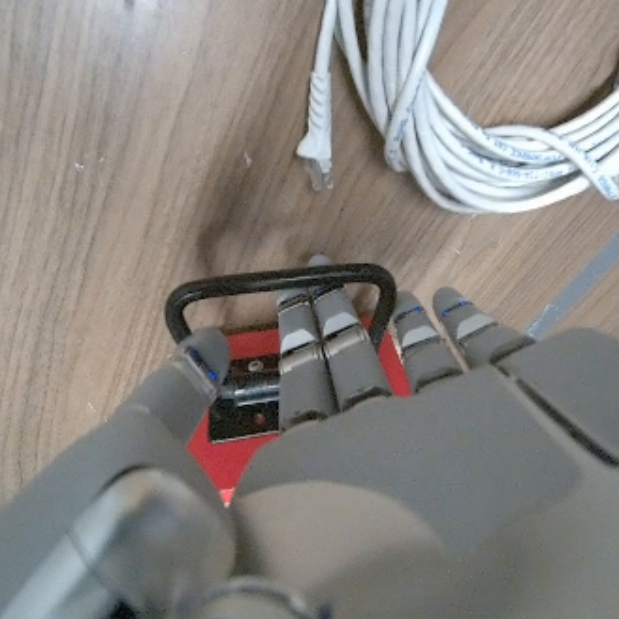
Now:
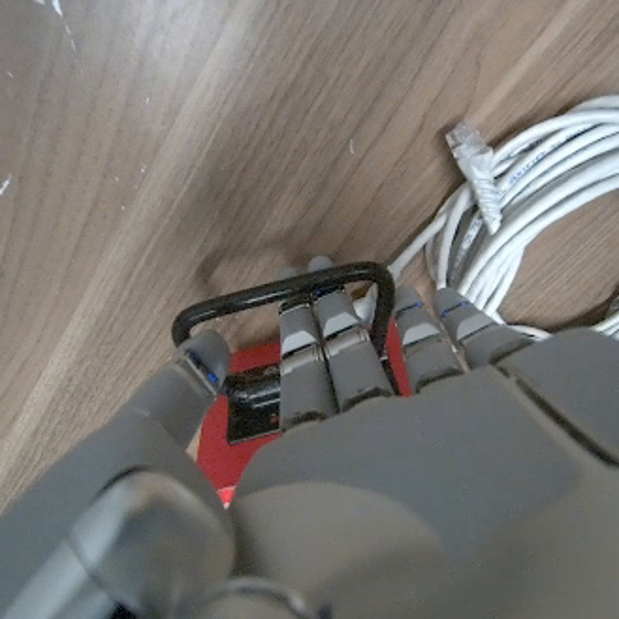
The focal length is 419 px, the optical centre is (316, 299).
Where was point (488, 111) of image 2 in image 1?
out of view
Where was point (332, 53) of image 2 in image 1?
out of view
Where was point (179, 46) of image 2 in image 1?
out of view
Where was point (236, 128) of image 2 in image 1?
out of view
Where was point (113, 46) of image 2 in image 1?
out of view
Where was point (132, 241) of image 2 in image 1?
out of view
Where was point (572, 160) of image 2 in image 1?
out of view
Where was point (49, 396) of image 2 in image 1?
out of view
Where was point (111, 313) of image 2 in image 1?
out of view
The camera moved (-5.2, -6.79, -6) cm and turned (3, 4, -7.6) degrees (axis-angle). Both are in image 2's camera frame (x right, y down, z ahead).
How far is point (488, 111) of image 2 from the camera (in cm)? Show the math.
Match in image 1: out of view, so can't triangulate
Depth ≈ 19.2 cm
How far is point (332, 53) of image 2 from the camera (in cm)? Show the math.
Match in image 1: out of view, so can't triangulate
Depth ≈ 17.0 cm
